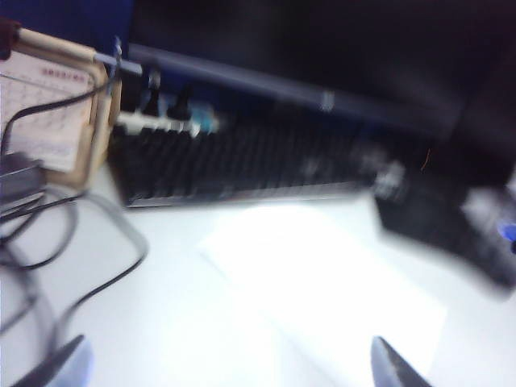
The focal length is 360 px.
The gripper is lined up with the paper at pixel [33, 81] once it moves 22.5 centimeters left and 0.1 centimeters up.
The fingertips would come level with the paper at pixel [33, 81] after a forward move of 31.0 centimeters.
